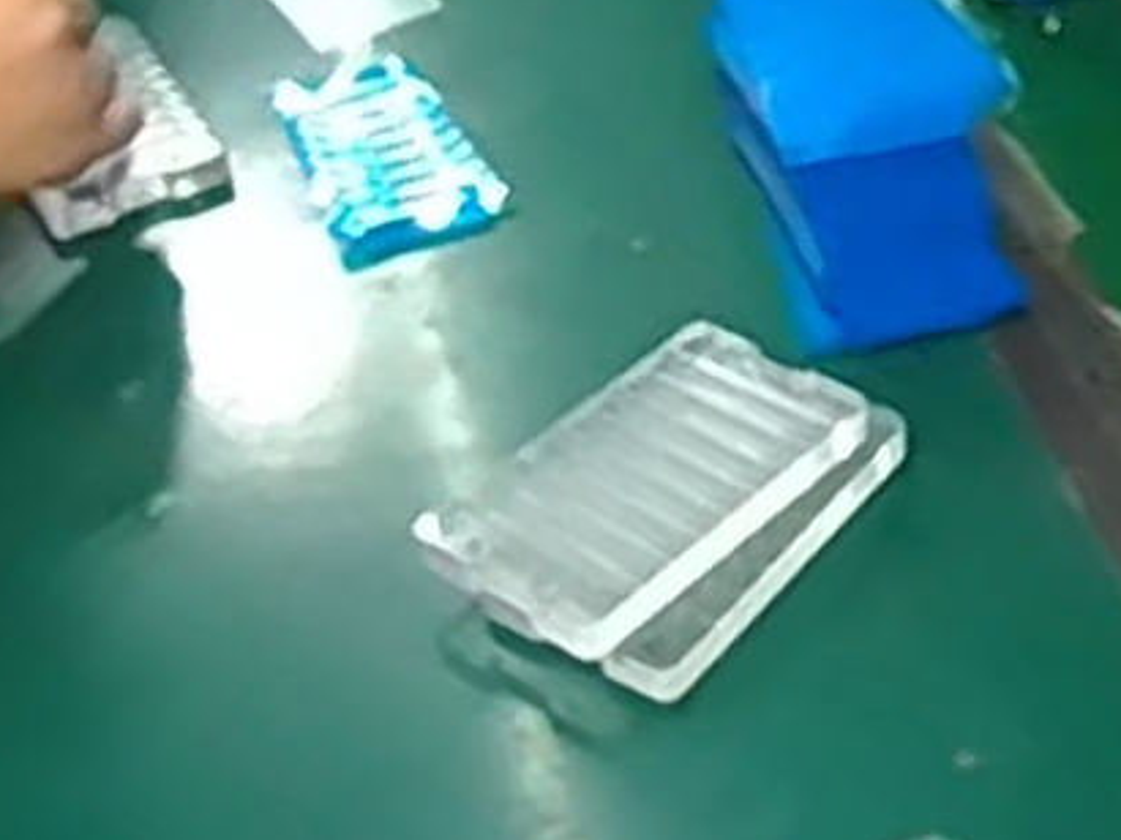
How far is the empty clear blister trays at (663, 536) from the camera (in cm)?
61.5
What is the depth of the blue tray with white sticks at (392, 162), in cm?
78.2
